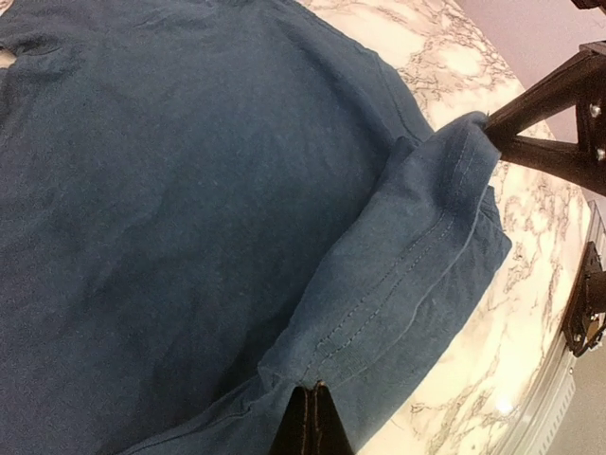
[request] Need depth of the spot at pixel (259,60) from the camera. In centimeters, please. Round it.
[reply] 23 cm
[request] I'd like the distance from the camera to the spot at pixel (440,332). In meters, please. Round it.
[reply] 0.22 m
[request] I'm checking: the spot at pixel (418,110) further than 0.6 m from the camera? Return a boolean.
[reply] False
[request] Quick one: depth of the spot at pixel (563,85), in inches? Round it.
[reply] 4 in
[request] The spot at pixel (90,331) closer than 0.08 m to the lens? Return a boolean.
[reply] False
